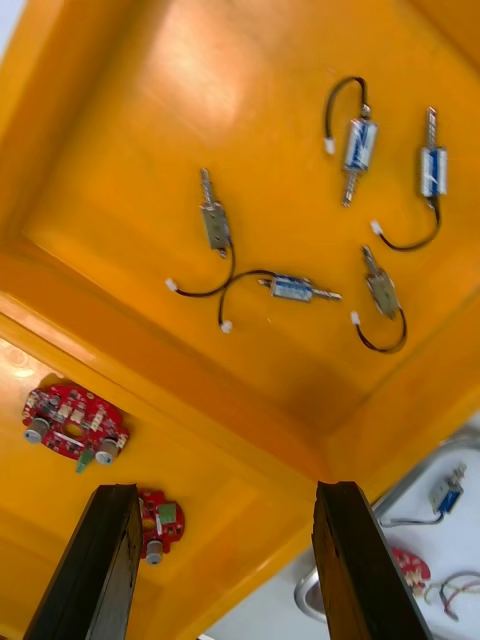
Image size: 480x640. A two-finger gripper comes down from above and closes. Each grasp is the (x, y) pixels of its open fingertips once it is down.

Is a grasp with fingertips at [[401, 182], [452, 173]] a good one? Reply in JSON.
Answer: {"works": true}

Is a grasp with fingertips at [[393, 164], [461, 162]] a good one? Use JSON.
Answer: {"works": true}

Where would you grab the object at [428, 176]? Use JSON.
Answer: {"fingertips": [[398, 179], [456, 169]]}

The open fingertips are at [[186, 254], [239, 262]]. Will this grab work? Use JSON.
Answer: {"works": false, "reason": "slips"}

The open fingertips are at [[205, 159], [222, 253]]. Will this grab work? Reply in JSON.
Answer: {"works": true}

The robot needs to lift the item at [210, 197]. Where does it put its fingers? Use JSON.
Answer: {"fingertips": [[188, 214], [238, 202]]}

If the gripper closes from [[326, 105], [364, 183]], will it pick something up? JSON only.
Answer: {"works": false, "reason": "finger_hits_object"}

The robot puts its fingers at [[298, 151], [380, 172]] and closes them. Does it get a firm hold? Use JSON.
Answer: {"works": true}

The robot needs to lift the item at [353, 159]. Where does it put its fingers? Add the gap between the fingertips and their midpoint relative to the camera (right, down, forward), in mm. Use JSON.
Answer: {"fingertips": [[303, 148], [389, 143]], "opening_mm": 56, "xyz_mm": [75, -107, 254]}

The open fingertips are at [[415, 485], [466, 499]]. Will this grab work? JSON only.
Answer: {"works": true}

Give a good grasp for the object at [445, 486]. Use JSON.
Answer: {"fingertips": [[442, 454], [443, 525]]}

